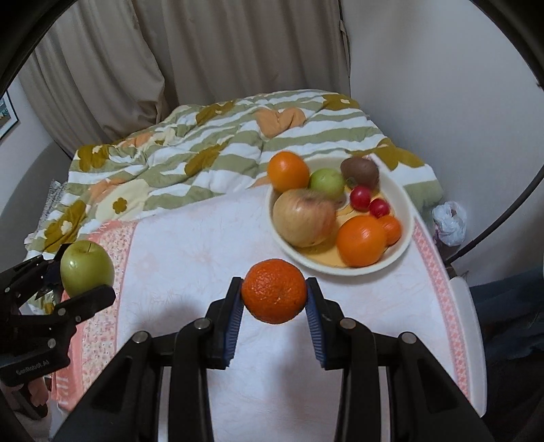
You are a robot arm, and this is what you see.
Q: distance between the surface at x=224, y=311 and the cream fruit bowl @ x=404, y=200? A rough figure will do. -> approx. 0.27 m
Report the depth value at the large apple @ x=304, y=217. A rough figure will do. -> approx. 0.21 m
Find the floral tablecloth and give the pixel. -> x=204, y=258
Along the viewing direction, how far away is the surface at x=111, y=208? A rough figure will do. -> approx. 0.63 m
